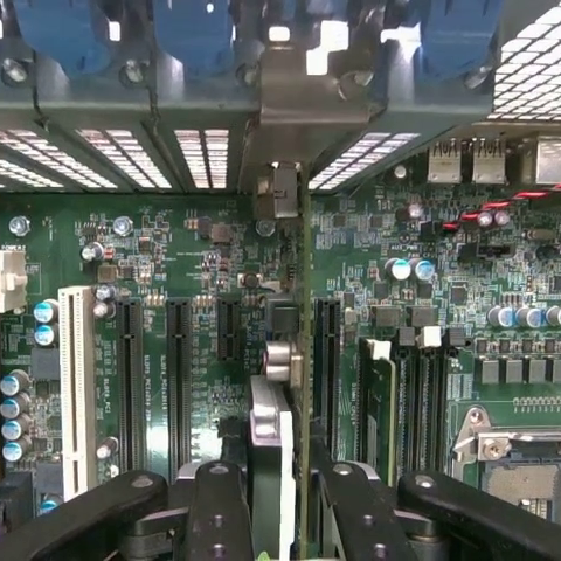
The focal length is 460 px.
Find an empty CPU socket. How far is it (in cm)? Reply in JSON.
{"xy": [527, 468], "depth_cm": 20.0}
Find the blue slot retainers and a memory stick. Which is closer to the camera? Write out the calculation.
Blue slot retainers: at (184, 34), depth ≈ 7.1 cm
Memory stick: at (379, 403), depth ≈ 18.0 cm
Depths: 7.1 < 18.0
Closer to the camera: blue slot retainers
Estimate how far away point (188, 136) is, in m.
0.10
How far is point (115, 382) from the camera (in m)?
0.19
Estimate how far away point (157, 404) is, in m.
0.19
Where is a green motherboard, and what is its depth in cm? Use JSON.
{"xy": [188, 251], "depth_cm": 19.1}
